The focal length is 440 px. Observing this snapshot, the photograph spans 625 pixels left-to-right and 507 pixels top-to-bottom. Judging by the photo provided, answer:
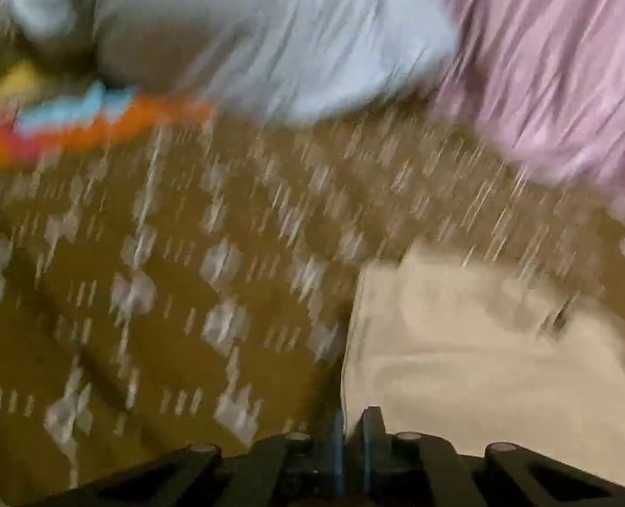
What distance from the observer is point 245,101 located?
2.123 feet

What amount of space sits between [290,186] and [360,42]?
1.376ft

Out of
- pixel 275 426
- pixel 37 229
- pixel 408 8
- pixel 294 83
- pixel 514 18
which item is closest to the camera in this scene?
pixel 275 426

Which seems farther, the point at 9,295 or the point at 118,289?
the point at 118,289

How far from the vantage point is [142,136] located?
0.505 m

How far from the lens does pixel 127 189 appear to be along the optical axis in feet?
1.292

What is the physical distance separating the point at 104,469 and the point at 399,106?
100.3cm

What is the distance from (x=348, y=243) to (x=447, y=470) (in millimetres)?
350

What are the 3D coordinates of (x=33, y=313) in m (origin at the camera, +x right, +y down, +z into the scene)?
(-0.165, 0.029, 0.216)

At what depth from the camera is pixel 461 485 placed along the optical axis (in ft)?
0.235

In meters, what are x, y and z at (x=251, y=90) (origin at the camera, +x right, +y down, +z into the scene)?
(-0.097, -0.254, 0.639)

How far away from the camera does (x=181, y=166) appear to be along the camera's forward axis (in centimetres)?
46.2

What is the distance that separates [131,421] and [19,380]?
2.61 inches

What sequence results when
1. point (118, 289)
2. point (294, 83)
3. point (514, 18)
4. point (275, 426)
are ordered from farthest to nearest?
point (514, 18)
point (294, 83)
point (118, 289)
point (275, 426)

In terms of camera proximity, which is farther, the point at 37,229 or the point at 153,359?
the point at 37,229

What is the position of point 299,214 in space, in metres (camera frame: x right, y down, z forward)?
(-0.013, -0.039, 0.443)

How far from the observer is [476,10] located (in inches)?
43.41

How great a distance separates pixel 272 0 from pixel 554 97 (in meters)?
0.814

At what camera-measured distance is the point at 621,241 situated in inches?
30.80

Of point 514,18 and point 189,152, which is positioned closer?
point 189,152

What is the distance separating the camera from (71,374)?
0.191 m

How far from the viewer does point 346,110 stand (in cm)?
75.1

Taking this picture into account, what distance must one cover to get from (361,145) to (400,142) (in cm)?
11.8
